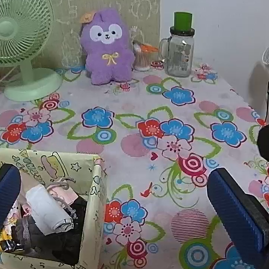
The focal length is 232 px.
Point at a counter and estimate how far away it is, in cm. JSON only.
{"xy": [147, 139], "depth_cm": 45.8}
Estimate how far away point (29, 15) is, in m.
0.462
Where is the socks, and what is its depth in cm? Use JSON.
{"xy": [49, 210], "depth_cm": 22.3}
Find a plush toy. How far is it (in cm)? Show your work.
Pixel: (107, 47)
Endpoints: (84, 51), (131, 42)
Size in pixels = sqrt((131 - 84)^2 + (51 - 42)^2) = 48 px
True size: about 13.9 cm
Distance from the camera = focal length * true size / size in pixels = 232 * 13.9 / 48 = 67.2 cm
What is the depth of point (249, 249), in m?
0.061
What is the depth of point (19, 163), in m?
0.302
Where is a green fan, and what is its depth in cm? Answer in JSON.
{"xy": [8, 33], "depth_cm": 45.4}
